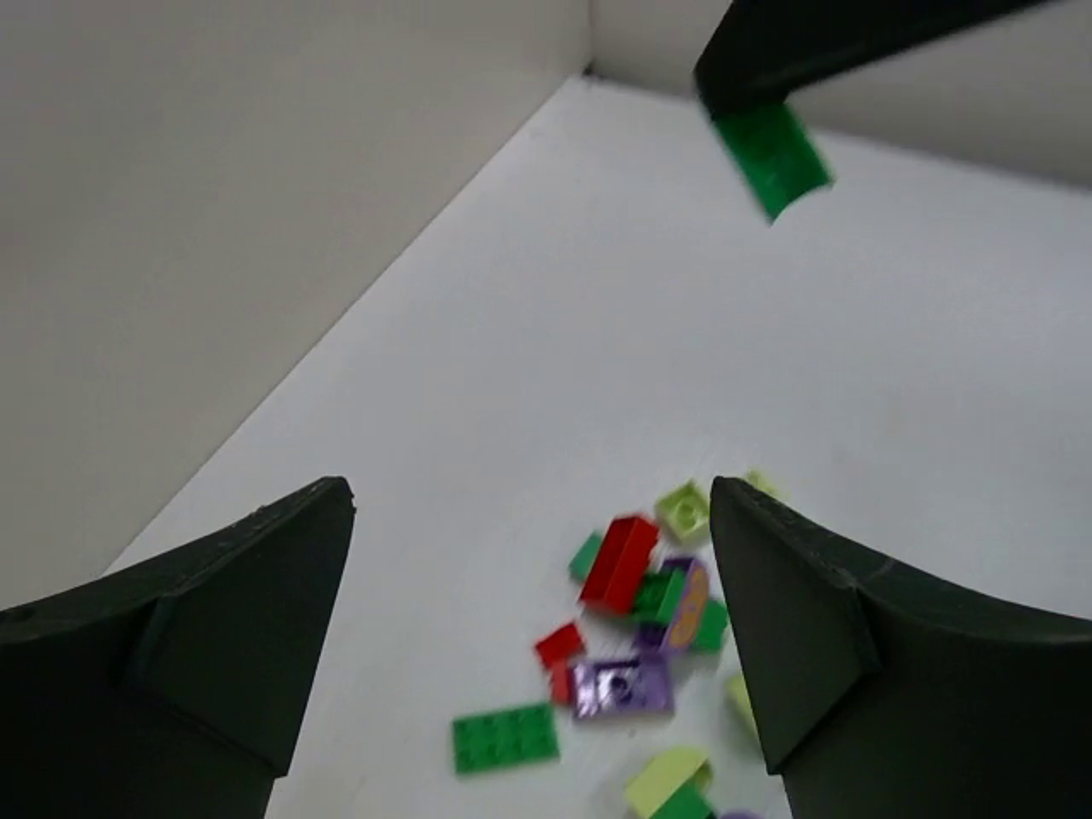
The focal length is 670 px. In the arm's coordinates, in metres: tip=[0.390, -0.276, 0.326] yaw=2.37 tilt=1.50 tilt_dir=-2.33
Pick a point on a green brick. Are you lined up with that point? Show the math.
Green brick: at (509, 737)
Spot straight below the gripper: (621, 733)
Offset right in the picture: about -0.067 m
Offset up in the picture: about -0.001 m
Picture right, in the arm's axes = (cos(yaw), sin(yaw)) = (cos(2.37), sin(2.37)) = (-0.717, 0.697)
Picture up, in the arm's axes = (-sin(yaw), cos(yaw)) = (-0.697, -0.717)
Move = offset right * picture right + offset up * picture up = -0.067 * (-0.717, 0.697) + (-0.001) * (-0.697, -0.717) = (0.049, -0.046) m
New position = tip + move = (0.390, -0.276) + (0.049, -0.046) = (0.439, -0.322) m
Distance to move = sqrt(0.049^2 + (-0.046)^2) = 0.067 m
Lined up (within 0.02 m)? 0.067 >= 0.02, so no
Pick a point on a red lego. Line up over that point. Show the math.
Red lego: at (623, 555)
Spot straight below the gripper: (621, 733)
Offset right in the picture: about 0.010 m
Offset up in the picture: about 0.097 m
Picture right, in the arm's axes = (cos(yaw), sin(yaw)) = (cos(2.37), sin(2.37)) = (-0.717, 0.697)
Picture up, in the arm's axes = (-sin(yaw), cos(yaw)) = (-0.697, -0.717)
Move = offset right * picture right + offset up * picture up = 0.010 * (-0.717, 0.697) + 0.097 * (-0.697, -0.717) = (-0.075, -0.063) m
New position = tip + move = (0.390, -0.276) + (-0.075, -0.063) = (0.315, -0.339) m
Distance to move = sqrt((-0.075)^2 + (-0.063)^2) = 0.098 m
Lined up already (within 0.02 m)? 0.098 >= 0.02, so no
